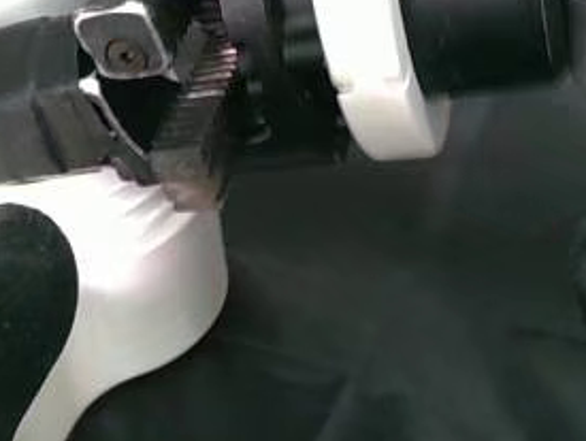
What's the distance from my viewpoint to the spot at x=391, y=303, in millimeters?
Somewhere near 219 mm.
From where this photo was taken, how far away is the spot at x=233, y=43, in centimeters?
About 12.5 cm from the camera.
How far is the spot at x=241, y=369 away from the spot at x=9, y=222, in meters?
About 0.127 m.
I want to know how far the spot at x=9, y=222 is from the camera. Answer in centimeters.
Roughly 9.0 cm from the viewpoint.
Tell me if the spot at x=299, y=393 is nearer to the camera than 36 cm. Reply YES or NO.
YES
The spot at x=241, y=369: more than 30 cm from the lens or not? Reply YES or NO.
NO
